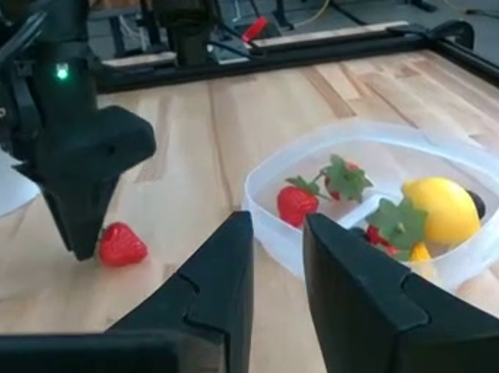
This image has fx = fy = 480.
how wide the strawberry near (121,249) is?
31 millimeters
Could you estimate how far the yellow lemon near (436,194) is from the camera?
319 millimeters
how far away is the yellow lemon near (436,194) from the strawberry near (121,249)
226 millimeters
